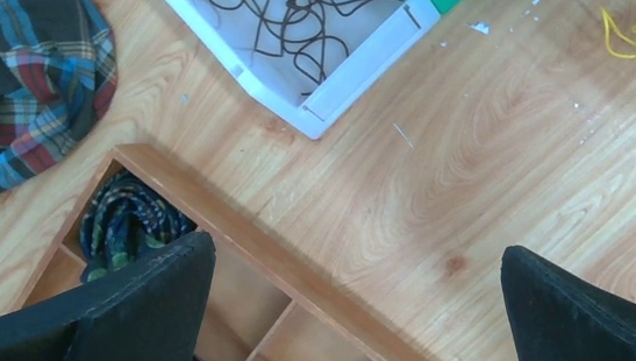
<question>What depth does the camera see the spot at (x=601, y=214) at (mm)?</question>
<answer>About 342 mm from the camera.</answer>
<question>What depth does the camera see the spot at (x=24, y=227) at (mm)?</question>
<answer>About 454 mm from the camera.</answer>
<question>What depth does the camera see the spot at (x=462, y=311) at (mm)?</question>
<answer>About 374 mm from the camera.</answer>
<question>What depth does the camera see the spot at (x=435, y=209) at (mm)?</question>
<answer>About 370 mm from the camera.</answer>
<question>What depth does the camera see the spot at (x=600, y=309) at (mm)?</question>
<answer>About 89 mm from the camera.</answer>
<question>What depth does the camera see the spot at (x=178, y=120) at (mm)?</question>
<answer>About 410 mm from the camera.</answer>
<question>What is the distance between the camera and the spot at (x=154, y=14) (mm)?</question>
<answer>The depth is 406 mm.</answer>
